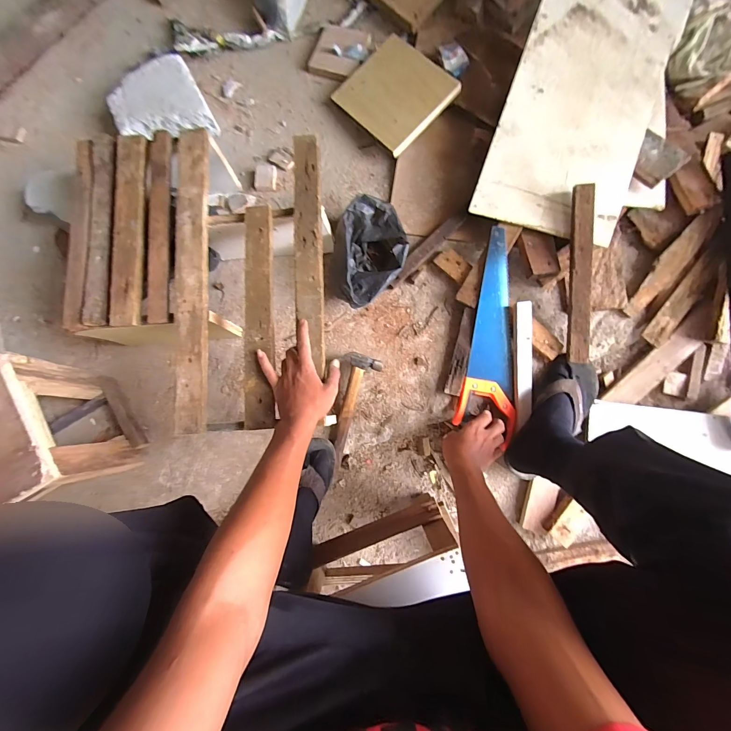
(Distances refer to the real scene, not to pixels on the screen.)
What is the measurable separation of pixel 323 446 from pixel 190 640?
0.430 m

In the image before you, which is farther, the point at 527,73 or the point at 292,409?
the point at 527,73

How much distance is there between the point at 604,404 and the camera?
0.679 meters

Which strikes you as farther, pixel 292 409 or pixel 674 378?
pixel 674 378

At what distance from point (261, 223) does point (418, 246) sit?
0.327 metres

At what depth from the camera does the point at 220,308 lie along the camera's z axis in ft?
2.457

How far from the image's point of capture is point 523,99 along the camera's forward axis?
673mm

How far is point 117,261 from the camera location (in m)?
0.600

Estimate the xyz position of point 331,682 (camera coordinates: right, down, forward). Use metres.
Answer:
(-0.031, 0.290, 0.312)

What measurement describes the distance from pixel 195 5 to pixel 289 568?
1347 mm

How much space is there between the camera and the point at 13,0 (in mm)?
884

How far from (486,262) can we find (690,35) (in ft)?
1.947

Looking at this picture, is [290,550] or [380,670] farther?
[290,550]

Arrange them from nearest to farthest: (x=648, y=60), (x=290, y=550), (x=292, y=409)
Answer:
1. (x=292, y=409)
2. (x=290, y=550)
3. (x=648, y=60)

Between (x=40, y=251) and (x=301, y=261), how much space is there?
2.282 ft

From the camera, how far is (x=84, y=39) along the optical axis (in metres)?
0.865

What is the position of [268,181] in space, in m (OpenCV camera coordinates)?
(-0.218, -0.416, 0.771)

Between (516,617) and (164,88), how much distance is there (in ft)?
3.625

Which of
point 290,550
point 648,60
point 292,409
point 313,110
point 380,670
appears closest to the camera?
point 380,670

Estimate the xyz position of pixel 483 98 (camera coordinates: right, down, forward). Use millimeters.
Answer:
(257, -580, 740)

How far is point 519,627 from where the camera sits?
11.49 inches

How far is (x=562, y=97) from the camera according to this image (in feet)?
2.165

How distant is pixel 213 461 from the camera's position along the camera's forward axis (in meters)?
0.705
